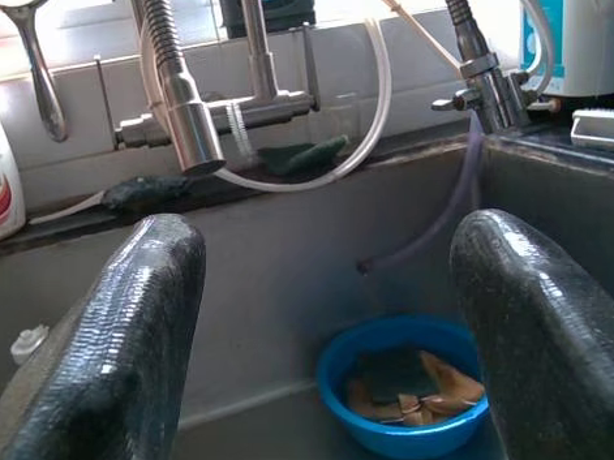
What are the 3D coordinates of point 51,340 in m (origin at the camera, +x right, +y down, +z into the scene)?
(-0.032, 0.014, 0.063)

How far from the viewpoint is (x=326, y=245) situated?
504 mm

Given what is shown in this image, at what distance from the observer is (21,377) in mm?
60

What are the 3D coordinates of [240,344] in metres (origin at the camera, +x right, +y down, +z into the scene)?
(-0.064, 0.110, 0.502)

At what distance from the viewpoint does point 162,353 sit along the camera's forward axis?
0.070 meters

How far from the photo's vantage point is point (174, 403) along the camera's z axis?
78mm

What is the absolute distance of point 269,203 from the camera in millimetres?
472

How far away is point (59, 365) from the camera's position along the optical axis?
0.191 feet

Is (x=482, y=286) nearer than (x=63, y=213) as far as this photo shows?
Yes

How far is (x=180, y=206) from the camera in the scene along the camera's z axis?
17.71 inches

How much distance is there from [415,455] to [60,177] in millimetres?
396

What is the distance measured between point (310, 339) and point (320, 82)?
10.13 inches

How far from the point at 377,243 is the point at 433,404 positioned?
0.159m

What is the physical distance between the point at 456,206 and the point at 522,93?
0.187m

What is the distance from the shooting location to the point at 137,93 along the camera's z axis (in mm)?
467

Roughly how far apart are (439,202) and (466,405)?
7.69 inches

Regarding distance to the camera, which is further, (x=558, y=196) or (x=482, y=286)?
(x=558, y=196)

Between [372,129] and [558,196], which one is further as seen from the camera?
[372,129]

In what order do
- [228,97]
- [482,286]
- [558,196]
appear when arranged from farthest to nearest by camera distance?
1. [228,97]
2. [558,196]
3. [482,286]

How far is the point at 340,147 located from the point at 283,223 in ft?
0.290

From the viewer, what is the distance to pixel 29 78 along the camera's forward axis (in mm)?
448

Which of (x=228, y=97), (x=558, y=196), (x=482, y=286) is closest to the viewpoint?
(x=482, y=286)

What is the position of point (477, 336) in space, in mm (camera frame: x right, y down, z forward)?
(30, 19, 92)
